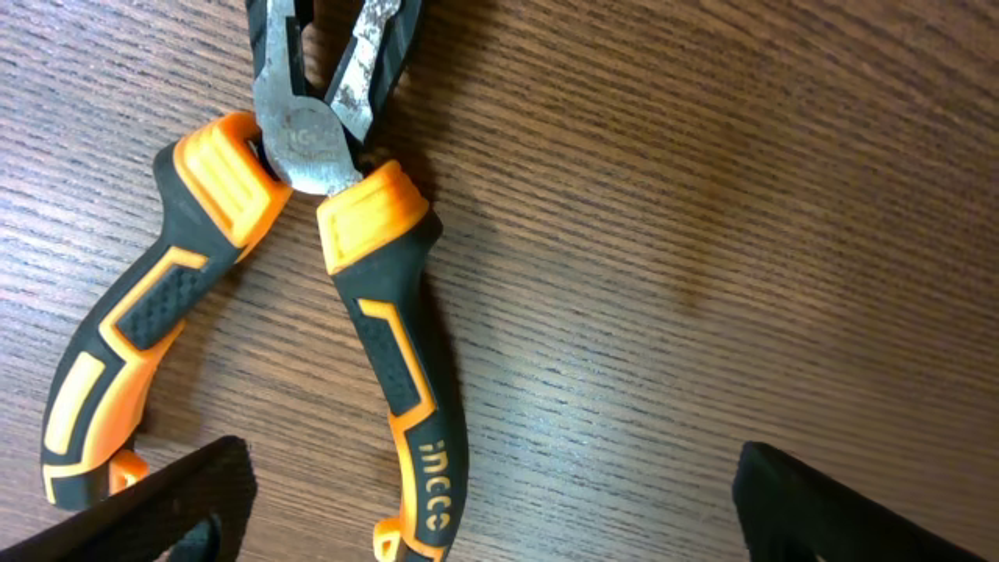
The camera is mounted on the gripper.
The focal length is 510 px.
[request] In the end effector's frame, what is the left/right and up/down move toward the orange pliers at (383, 297), in inches?
[reply] Left: 0.8 in, then up: 1.2 in
[request] How much farther forward along the tool axis is the orange pliers at (383, 297) than the fingertips, in inches?
[reply] About 0.4 in
